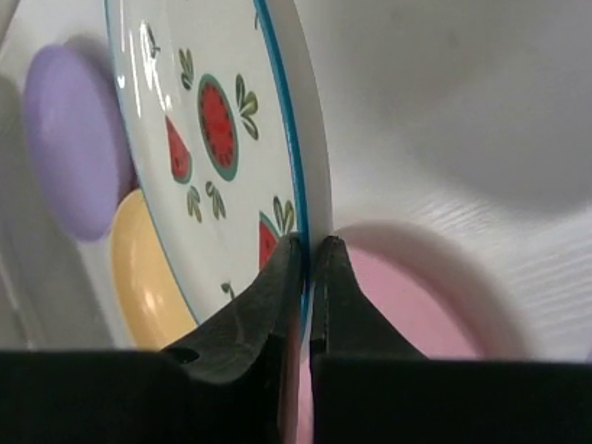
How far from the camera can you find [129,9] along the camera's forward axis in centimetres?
24.0

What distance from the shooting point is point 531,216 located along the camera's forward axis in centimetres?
27.2

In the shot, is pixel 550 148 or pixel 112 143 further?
pixel 112 143

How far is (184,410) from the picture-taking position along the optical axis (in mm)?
42

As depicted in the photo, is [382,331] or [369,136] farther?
[369,136]

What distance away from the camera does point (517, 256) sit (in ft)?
0.932

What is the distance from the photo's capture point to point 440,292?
12.76 inches

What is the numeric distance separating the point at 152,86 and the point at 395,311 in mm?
198

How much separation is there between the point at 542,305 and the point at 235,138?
7.16 inches

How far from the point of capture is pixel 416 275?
13.09 inches

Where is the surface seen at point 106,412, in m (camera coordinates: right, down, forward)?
(-0.011, 0.011, 0.033)

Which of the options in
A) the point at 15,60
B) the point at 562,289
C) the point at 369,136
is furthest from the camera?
the point at 15,60

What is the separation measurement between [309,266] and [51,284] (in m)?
0.711

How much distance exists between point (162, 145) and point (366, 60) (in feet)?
0.425

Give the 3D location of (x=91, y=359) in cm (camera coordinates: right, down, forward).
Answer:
(-1.2, 0.8, 3.5)

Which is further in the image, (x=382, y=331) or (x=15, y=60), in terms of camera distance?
(x=15, y=60)

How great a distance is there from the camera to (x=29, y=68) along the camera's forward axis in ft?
1.964

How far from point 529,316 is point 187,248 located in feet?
0.573

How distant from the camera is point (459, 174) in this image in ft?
0.968

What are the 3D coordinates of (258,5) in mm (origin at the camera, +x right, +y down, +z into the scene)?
(-9, -51, 130)

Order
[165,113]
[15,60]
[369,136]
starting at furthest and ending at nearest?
1. [15,60]
2. [369,136]
3. [165,113]

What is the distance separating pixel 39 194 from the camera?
27.50 inches

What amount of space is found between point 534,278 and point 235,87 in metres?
0.183
